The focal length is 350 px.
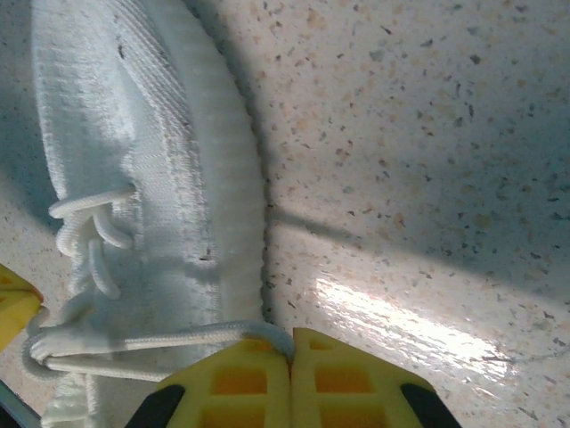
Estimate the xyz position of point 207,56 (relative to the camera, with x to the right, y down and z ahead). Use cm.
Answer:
(-2.8, -5.7, 12.2)

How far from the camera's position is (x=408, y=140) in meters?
0.108

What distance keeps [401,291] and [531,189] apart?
5.0 centimetres

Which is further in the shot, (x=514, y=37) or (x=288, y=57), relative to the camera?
(x=288, y=57)

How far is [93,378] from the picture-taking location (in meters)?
0.121

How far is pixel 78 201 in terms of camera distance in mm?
123

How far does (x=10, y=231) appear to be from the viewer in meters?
0.265

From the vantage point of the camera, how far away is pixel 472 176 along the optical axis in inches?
3.98

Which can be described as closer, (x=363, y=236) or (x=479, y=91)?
(x=479, y=91)

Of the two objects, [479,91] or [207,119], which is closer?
[479,91]

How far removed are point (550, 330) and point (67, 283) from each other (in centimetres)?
26.6

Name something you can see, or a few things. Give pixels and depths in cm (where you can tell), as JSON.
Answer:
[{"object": "lace", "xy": [179, 339]}, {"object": "sole", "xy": [227, 178], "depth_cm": 12.3}]

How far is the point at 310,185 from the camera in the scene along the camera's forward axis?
12.8cm

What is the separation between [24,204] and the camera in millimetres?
244

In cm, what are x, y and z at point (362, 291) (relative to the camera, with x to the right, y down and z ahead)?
(2.8, 2.7, 12.7)

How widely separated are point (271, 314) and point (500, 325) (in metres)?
0.086

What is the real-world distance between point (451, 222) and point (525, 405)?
62mm

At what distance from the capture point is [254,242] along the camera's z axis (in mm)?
132
